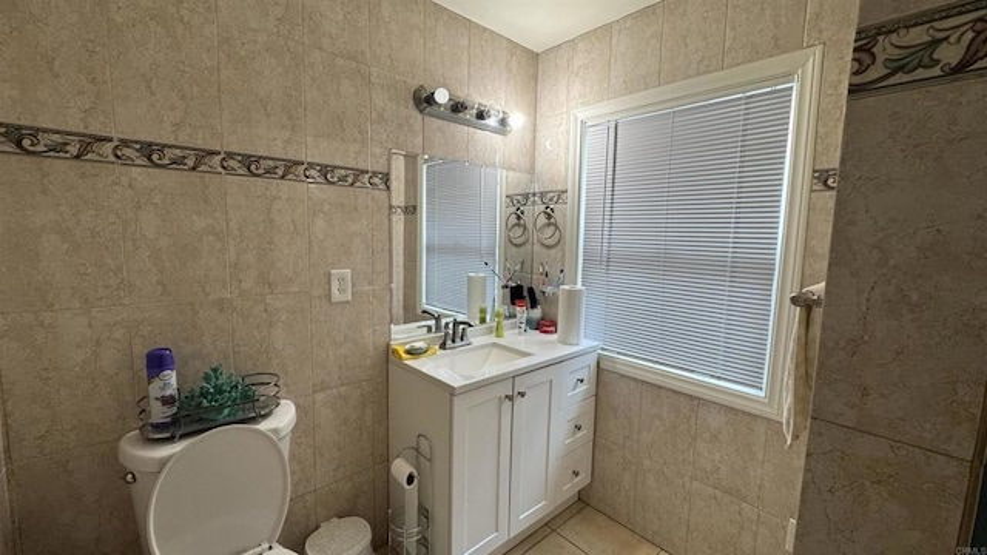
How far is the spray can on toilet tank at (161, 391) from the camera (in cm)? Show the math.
Edges: (161, 347), (163, 423)
Real size ≈ 22.6 cm
Size in pixels = √((163 - 161)² + (423 - 347)²) = 76 px
Focal length ≈ 390 px
Depth = focal length × real size / size in pixels = 390 × 22.6 / 76 = 116.0 cm
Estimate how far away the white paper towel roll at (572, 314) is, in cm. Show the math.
Edges: (572, 285), (569, 345)
Real size ≈ 32.3 cm
Size in pixels = √((572 - 569)² + (345 - 285)²) = 60 px
Depth = focal length × real size / size in pixels = 390 × 32.3 / 60 = 209.9 cm
